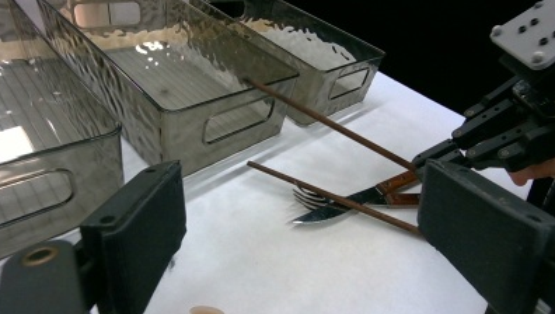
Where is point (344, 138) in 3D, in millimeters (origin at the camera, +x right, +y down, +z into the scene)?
(83, -24, 378)

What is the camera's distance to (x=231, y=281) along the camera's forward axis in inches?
8.34

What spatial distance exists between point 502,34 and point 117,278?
26.9 centimetres

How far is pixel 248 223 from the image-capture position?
0.826 ft

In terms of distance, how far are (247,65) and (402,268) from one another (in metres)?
0.265

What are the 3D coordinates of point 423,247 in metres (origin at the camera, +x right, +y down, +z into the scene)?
(0.132, 0.081, 0.273)

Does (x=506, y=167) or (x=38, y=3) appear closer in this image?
(x=506, y=167)

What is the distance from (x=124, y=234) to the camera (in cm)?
6.3

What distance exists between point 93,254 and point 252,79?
0.312m

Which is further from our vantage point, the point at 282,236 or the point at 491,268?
the point at 282,236

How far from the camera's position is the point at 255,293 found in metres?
0.209

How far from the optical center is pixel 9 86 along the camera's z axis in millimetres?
309

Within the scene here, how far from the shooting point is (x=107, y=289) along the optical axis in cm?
6.6

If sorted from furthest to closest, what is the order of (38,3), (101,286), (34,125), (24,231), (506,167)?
(38,3) > (34,125) > (506,167) > (24,231) > (101,286)

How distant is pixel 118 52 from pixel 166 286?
0.340 meters

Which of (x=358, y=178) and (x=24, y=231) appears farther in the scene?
(x=358, y=178)

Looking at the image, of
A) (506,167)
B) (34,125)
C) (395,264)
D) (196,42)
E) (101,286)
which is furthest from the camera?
(196,42)

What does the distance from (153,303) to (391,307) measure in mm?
166

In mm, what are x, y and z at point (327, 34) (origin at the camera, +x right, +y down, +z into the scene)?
(78, -192, 472)

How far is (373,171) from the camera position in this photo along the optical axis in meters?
0.340

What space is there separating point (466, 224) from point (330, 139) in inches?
11.59

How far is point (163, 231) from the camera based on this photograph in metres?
0.083

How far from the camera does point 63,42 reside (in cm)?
31.4
